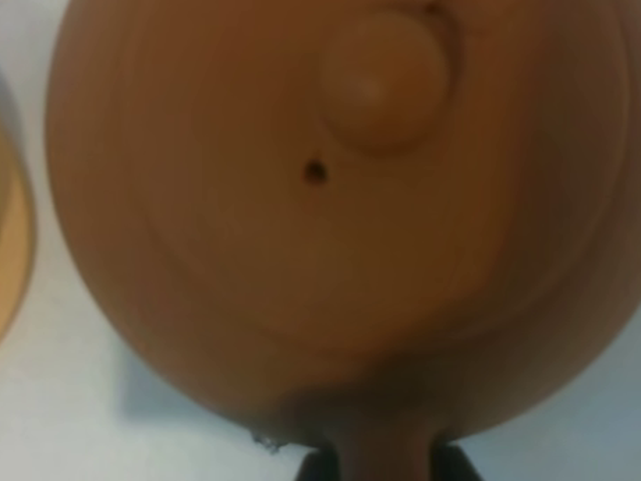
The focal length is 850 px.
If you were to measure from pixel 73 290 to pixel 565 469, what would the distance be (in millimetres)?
100

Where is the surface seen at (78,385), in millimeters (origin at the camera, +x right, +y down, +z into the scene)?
(-46, 28, 163)

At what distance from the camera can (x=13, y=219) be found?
0.159 metres

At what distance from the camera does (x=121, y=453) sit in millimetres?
163

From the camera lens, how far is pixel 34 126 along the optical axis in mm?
161

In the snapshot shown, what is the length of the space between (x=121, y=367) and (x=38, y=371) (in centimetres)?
1.6

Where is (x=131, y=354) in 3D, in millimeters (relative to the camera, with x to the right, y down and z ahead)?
(-36, 22, 162)

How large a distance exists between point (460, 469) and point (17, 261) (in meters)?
0.095

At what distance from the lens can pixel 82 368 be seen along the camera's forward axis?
16.3cm

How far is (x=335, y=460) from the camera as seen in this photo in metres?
0.109

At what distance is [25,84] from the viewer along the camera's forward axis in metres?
0.161

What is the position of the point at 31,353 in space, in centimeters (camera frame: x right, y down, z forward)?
(-5.5, 2.1, 16.3)

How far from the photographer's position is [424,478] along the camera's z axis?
102mm

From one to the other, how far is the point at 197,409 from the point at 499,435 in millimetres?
58

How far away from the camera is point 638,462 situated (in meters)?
0.161

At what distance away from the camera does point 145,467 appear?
0.163 meters

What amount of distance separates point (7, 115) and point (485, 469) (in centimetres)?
11.2

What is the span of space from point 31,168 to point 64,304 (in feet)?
0.086
